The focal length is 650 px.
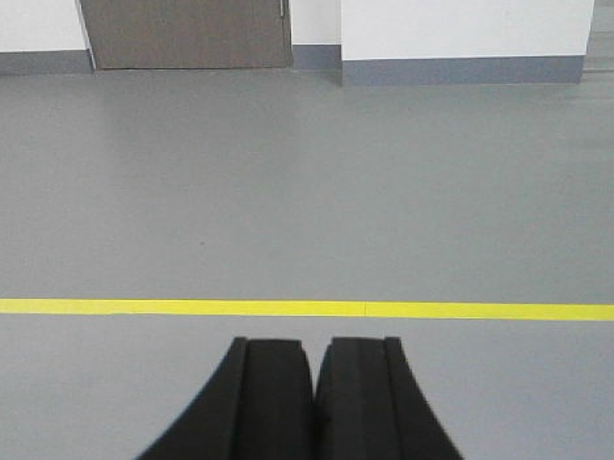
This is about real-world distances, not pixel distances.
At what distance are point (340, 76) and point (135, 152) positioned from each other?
38.56 inches

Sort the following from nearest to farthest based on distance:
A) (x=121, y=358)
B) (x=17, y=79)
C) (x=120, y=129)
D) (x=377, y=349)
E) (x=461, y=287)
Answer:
(x=377, y=349)
(x=121, y=358)
(x=461, y=287)
(x=120, y=129)
(x=17, y=79)

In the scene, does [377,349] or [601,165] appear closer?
[377,349]

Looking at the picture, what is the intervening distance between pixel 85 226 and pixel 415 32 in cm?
146.9

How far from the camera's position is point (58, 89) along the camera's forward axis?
290.7 cm

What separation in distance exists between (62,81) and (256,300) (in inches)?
76.11

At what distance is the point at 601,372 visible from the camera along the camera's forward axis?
1293 mm

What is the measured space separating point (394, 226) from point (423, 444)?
5.635 ft

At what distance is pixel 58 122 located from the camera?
259.1 centimetres

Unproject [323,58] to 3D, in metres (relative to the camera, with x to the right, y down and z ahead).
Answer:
(0.072, -0.768, 2.884)

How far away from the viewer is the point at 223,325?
149.8cm

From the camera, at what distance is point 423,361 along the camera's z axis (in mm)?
1356

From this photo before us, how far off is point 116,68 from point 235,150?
1116 mm

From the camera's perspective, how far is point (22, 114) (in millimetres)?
2685

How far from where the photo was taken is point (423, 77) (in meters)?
2.65

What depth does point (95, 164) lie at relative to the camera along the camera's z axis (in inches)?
88.64

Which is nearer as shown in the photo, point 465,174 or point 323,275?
point 323,275

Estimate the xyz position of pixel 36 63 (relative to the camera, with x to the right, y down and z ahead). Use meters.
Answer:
(-1.275, -0.786, 3.082)

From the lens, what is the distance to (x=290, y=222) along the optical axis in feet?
6.08

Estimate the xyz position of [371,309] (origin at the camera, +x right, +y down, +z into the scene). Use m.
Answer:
(0.150, 0.186, 1.508)

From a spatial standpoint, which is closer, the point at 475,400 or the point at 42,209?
the point at 475,400

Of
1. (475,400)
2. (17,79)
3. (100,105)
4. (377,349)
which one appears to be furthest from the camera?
(17,79)

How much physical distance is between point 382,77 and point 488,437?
5.868ft
